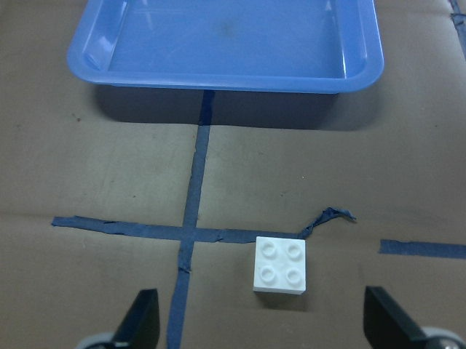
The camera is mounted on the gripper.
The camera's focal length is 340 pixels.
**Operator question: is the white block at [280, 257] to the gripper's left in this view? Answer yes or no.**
no

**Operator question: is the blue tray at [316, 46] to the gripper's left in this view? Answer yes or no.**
no

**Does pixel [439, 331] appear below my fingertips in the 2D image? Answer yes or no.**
Yes.

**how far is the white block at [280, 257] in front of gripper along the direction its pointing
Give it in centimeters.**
Along the gripper's pointing direction, the white block at [280, 257] lies ahead of the fingertips by 5.4cm.

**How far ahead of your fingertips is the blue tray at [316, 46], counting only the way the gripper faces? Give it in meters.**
The forward offset of the blue tray at [316, 46] from the gripper's fingertips along the approach axis is 0.183m.

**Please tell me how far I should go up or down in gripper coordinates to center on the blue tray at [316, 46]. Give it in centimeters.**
The up/down move of the end effector in its own frame that lines it up with the blue tray at [316, 46] is 16.1cm up.

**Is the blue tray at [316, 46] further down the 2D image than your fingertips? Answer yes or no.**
No.

